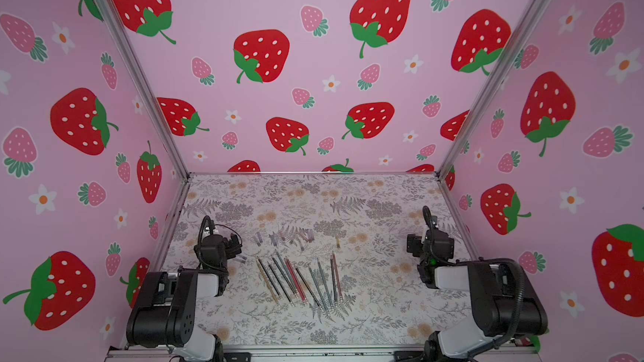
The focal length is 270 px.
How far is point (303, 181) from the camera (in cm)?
121.9
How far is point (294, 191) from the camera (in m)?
1.18
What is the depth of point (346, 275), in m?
0.94
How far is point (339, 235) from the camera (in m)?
1.04
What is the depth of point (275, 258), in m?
0.97
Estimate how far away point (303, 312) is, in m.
0.85
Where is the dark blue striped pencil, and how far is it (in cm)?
(269, 264), 95.8 cm
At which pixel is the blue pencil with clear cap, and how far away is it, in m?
(292, 283), 0.910 m
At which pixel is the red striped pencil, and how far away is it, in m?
(302, 292), 0.890 m
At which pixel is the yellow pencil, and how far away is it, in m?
(261, 268), 0.949 m
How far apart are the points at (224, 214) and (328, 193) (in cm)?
44.3
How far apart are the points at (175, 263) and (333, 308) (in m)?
0.57
